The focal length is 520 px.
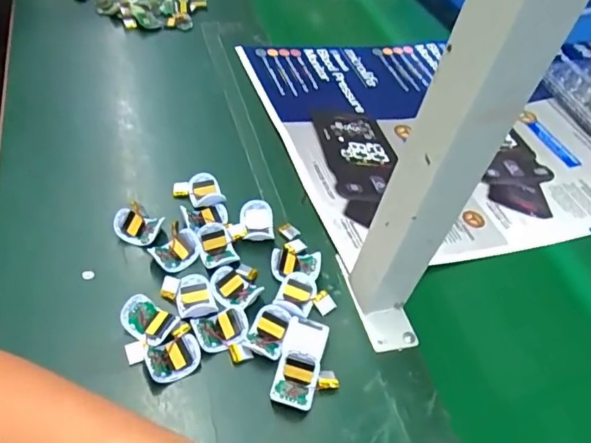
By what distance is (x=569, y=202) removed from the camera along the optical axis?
0.59 meters

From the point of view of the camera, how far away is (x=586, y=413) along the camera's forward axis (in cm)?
58.3

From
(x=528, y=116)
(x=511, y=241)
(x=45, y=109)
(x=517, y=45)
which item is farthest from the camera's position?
(x=528, y=116)

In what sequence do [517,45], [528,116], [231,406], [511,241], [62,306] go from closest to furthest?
[517,45] < [231,406] < [62,306] < [511,241] < [528,116]

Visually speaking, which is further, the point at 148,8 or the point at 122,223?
the point at 148,8

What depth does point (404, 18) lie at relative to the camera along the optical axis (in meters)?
1.03

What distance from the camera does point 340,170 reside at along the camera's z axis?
563mm

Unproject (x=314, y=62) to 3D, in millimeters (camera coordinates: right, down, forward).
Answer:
(25, -210, 694)

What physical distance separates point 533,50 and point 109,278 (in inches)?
13.96

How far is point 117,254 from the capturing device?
1.484 feet

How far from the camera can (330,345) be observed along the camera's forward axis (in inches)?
16.35

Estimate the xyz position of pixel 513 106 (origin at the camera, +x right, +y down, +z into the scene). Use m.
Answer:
(0.113, -0.060, 0.280)

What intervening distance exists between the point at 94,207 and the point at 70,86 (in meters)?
0.25

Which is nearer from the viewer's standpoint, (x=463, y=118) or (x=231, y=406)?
(x=463, y=118)

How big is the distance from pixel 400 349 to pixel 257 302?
12.1 cm

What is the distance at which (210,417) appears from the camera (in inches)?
14.79

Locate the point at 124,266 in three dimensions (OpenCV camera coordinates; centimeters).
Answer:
(-15.1, 4.0, 45.0)

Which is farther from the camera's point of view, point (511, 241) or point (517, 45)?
point (511, 241)

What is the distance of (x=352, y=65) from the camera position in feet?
2.33

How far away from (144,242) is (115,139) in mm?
147

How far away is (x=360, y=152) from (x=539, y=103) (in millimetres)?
281

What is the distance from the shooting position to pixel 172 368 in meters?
0.38

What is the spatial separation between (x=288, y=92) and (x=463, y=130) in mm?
376
